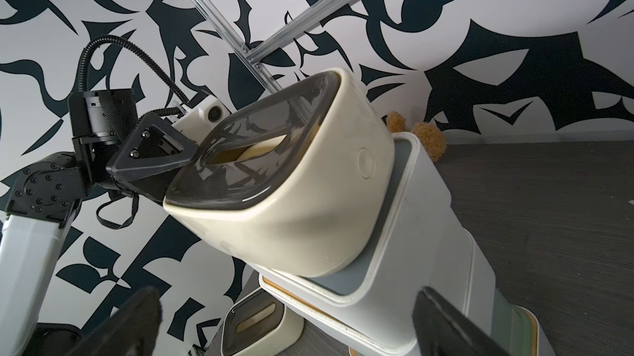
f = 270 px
The gap between the jaw tips and the dark-brown lid @ x=295, y=218 is about 1.6 inches.
